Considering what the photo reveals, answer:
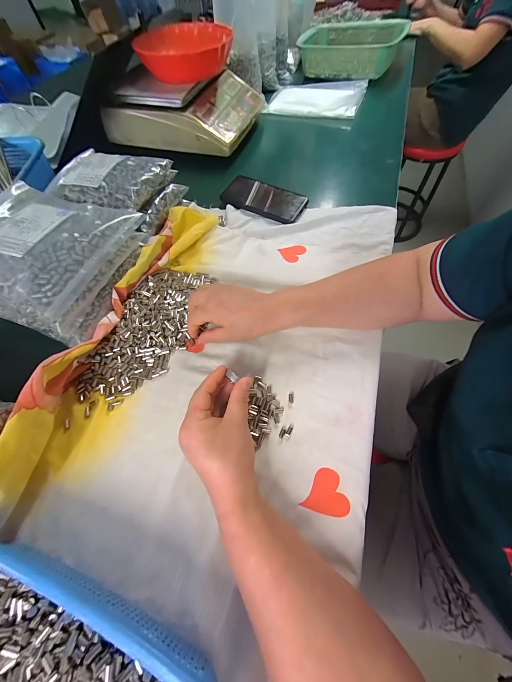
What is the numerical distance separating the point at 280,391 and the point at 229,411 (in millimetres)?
87

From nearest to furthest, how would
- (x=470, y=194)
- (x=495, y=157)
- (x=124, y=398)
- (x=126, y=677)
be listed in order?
(x=126, y=677) → (x=124, y=398) → (x=495, y=157) → (x=470, y=194)

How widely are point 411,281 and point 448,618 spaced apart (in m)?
0.42

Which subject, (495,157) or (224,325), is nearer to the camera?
(224,325)

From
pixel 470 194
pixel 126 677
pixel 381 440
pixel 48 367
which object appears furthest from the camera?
pixel 470 194

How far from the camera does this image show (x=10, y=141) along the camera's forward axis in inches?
20.26

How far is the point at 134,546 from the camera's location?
23.3 centimetres

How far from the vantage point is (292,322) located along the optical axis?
30.2cm

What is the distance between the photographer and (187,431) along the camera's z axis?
22.2 centimetres

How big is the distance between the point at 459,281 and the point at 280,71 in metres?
0.95

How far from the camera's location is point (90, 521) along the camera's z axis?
245mm

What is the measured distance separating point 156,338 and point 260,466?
21.4 cm

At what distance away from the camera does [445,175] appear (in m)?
1.18

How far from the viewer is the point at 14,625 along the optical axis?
0.18 metres

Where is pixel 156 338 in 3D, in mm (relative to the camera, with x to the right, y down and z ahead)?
(-139, -4, 341)

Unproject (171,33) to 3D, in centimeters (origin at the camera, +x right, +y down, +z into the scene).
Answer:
(-19.1, -69.9, 55.6)

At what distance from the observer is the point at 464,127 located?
39.75 inches

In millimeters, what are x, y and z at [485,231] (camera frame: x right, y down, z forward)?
(228, -110, 244)

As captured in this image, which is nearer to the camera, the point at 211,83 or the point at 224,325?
the point at 224,325

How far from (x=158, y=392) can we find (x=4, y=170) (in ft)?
2.04

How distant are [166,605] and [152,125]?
2.625 ft

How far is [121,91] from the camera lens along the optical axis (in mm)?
512

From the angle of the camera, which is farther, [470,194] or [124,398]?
[470,194]
